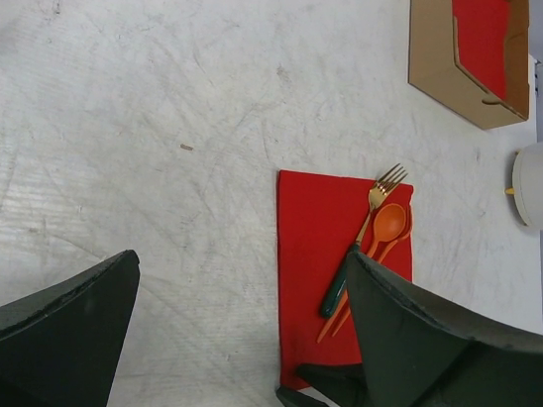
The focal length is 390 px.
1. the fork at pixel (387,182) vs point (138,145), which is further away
the fork at pixel (387,182)
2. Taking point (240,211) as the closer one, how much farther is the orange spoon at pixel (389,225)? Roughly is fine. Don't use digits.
eleven centimetres
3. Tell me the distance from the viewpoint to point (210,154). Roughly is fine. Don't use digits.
thirty-two centimetres
